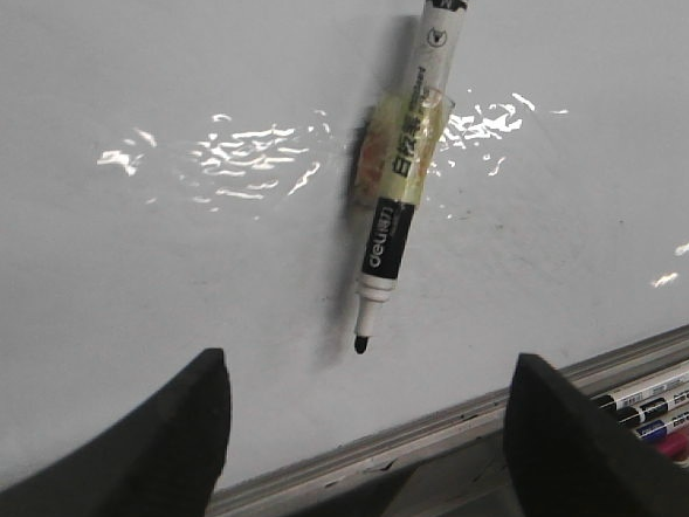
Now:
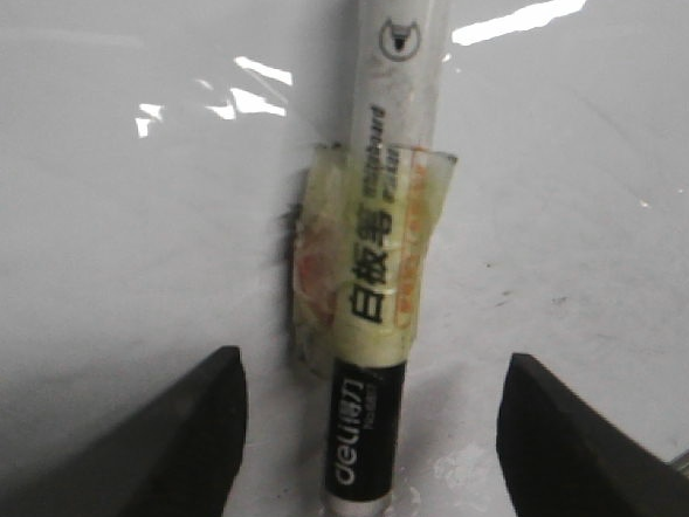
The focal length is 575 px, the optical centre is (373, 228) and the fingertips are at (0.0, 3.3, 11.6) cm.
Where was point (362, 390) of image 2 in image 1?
[392, 213]
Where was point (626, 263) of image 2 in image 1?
[542, 215]
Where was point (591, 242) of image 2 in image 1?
[522, 195]
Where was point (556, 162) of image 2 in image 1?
[505, 139]
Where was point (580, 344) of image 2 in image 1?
[509, 260]
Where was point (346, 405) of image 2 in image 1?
[382, 222]
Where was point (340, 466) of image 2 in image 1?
[373, 256]
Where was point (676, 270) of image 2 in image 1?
[573, 229]
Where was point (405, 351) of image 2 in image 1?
[416, 198]
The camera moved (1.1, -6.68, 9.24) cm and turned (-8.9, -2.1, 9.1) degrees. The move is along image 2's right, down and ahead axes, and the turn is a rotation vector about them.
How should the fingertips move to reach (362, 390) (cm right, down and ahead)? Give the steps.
Match in image 1: (392, 213)
Lens distortion: small
Corrected for the turn = (392, 213) rotated by (8.9, 2.1, -9.1) degrees = (404, 118)
Shift in y = 118 - 390 = -272 px
Pixels from centre = 118 - 228 = -110 px
Depth = (focal length × move down - pixels from centre × move ahead) / shift = (575 × (-6.68) - (-110) × 9.24) / (-272) = (-3841 - (-1016.4)) / (-272) = -2824.6 / (-272) = 10.4 cm
Right of the camera = (x - centre x) × depth / focal length = (362 - 373) × 10.4 / 575 = -0.2 cm
Down from the camera = (y - centre y) × depth / focal length = (390 - 228) × 10.4 / 575 = 2.9 cm
From the fingertips = (right, down, depth) - fingertips = (-0.2, 2.9, 10.4) - (0.0, 3.3, 11.6) = (-0.2, -0.4, -1.2) cm
Between the fingers? yes
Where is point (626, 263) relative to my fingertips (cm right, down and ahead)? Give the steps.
Match in image 1: (542, 215)
Lens distortion: small
Corrected for the turn = (542, 215) rotated by (8.9, 2.1, -9.1) degrees = (557, 95)
Shift in y = 95 - 263 = -168 px
Pixels from centre = 95 - 228 = -133 px
Depth = (focal length × move down - pixels from centre × move ahead) / shift = (575 × (-6.68) - (-133) × 9.24) / (-168) = (-3841 - (-1228.92)) / (-168) = -2612.08 / (-168) = 15.5 cm
Right of the camera = (x - centre x) × depth / focal length = (626 - 373) × 15.5 / 575 = 6.8 cm
Down from the camera = (y - centre y) × depth / focal length = (263 - 228) × 15.5 / 575 = 0.9 cm
From the fingertips = (right, down, depth) - fingertips = (6.8, 0.9, 15.5) - (0.0, 3.3, 11.6) = (6.8, -2.4, 3.9) cm
Between the fingers? no
